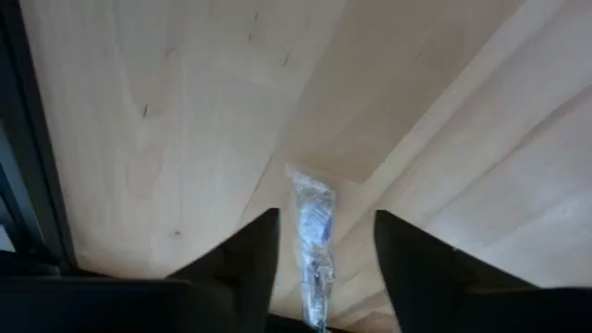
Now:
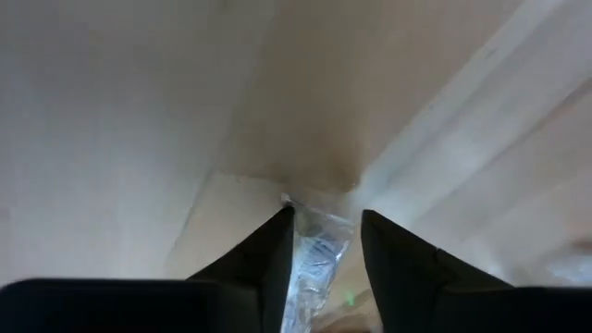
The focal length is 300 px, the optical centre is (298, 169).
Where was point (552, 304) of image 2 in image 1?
on the gripper
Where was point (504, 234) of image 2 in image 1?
[526, 248]
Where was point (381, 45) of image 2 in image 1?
[381, 81]
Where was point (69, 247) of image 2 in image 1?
[188, 192]
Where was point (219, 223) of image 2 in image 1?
[279, 190]
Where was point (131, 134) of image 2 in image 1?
[237, 123]
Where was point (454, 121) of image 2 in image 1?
[444, 133]
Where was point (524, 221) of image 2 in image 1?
[544, 237]
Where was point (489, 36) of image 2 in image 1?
[456, 77]
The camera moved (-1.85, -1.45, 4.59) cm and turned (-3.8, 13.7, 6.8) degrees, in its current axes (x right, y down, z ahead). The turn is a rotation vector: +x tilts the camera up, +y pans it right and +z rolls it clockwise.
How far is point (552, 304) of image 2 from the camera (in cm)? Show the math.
Match in image 1: it moves with the camera, so can't triangulate
Depth ≈ 3.5 cm
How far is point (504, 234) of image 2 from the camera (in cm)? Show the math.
Match in image 1: (526, 248)
Lens distortion: small
Corrected for the turn = (526, 248) rotated by (3.8, -13.7, -6.8) degrees = (432, 198)
Shift in x = 432 - 504 = -72 px
Pixels from centre = 432 - 298 = 134 px
Depth = (focal length · move right - pixels from centre · move ahead) / shift = (300 · (-1.85) - 134 · 4.59) / (-72) = (-555 - 615.06) / (-72) = -1170.06 / (-72) = 16.3 cm
